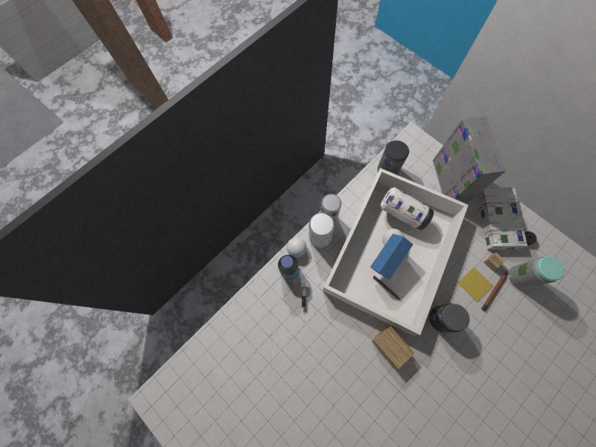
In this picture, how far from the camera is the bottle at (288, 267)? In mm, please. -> 831 millimetres from the camera.
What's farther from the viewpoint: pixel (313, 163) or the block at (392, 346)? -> Pixel (313, 163) lies farther out.
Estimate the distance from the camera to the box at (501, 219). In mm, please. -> That's 934 millimetres.
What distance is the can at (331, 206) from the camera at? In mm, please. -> Depth: 861 millimetres.
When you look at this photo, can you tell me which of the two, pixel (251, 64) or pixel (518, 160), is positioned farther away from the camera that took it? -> Pixel (518, 160) sits farther back.
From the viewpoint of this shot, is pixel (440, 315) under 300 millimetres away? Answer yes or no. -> no
